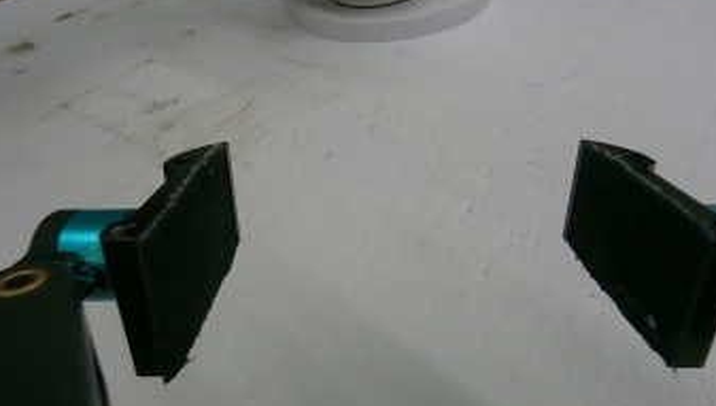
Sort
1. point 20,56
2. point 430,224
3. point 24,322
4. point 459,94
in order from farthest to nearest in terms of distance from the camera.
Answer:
point 20,56
point 459,94
point 430,224
point 24,322

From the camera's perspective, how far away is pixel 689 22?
294 millimetres

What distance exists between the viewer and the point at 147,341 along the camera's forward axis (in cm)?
7.6

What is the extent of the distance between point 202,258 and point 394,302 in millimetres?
93

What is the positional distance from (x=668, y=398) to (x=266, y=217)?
0.16m

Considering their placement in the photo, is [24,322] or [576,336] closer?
[24,322]

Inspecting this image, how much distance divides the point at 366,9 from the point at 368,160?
0.16m

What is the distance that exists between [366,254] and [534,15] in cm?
24.4

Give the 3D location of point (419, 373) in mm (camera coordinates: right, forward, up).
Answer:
(20, 150, -55)

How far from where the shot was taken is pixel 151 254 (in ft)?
0.24

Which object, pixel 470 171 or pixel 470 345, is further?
pixel 470 171

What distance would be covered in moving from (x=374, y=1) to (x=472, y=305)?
0.817 ft

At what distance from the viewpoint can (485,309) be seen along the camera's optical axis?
0.539 ft

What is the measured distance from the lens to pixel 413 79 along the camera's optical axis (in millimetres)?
284

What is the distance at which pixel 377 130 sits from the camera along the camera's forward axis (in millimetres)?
250

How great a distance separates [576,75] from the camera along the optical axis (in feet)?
0.87

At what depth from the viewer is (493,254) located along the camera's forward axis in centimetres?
18.2

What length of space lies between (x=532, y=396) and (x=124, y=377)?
13.6 cm

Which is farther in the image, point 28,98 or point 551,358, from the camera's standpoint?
point 28,98

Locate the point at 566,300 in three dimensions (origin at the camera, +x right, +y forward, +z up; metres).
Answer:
(0.074, 0.163, -0.035)

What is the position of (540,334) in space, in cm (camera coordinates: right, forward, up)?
(6.1, 15.4, -4.4)

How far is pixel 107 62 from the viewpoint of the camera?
0.36 meters

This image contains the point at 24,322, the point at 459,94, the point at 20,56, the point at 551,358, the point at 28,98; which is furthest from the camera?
the point at 20,56
